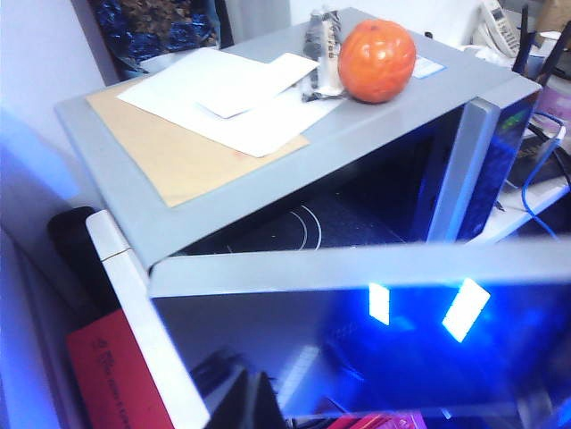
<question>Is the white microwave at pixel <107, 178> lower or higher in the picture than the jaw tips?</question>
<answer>Higher</answer>
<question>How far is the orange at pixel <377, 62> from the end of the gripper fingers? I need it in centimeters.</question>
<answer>About 36.4 centimeters</answer>
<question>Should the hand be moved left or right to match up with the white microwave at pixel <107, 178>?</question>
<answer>Left</answer>
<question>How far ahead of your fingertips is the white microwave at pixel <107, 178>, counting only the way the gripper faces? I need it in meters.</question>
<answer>About 0.266 meters</answer>
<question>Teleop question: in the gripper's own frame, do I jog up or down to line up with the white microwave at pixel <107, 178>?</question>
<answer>Down</answer>
